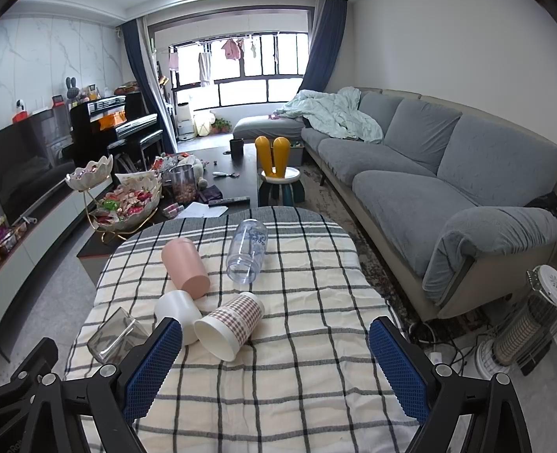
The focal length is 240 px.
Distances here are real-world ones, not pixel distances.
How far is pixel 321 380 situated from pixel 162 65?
4.65m

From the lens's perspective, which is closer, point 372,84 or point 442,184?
point 442,184

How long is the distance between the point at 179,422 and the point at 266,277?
0.29 m

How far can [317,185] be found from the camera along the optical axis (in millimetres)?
1976

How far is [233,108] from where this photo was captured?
4.31m

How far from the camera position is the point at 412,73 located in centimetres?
163.5

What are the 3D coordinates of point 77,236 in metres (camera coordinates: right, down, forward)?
(-1.662, 0.031, 1.494)

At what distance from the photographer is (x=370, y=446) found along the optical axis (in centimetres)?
17.9

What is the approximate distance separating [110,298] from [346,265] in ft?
1.59

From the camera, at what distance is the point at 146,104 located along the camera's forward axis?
2.75 meters

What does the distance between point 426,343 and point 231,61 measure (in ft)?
15.95

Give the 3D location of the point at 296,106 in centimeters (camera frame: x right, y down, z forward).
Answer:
(20.7, -139.9, 256.7)

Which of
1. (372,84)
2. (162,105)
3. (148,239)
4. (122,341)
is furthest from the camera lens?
(162,105)

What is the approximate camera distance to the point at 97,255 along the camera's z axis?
2.131 ft

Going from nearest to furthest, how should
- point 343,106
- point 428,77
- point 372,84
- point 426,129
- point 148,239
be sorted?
point 148,239 < point 426,129 < point 428,77 < point 343,106 < point 372,84

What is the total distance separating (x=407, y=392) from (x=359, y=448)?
236mm

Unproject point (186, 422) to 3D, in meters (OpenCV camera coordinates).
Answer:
(-0.116, 0.240, 0.211)

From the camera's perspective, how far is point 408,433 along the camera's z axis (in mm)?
183

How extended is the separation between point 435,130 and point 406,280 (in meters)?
1.11

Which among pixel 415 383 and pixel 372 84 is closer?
pixel 415 383

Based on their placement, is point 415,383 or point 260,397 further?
point 260,397

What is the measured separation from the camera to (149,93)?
2644 millimetres

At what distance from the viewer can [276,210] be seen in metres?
0.63
